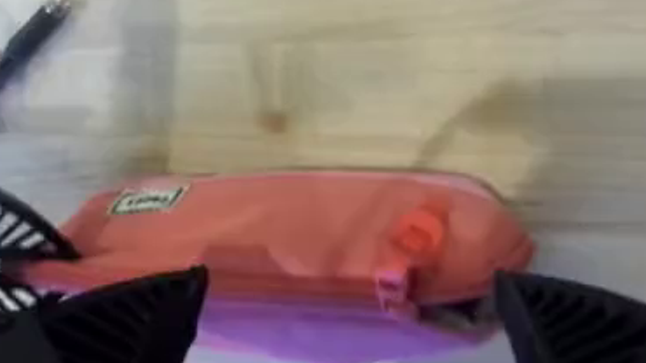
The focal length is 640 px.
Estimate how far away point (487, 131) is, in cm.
30.4
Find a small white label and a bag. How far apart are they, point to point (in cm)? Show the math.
Small white label: at (156, 199), depth ≈ 29.8 cm
Bag: at (350, 255), depth ≈ 23.7 cm
Gap in the image plane ≈ 9.3 cm
Depth gap = 29.8 − 23.7 = 6.1 cm
Distance = √(gap in the image plane² + depth gap²) = √(9.3² + 6.1²) = 11.1 cm
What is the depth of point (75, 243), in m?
0.28
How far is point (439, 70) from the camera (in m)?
0.31
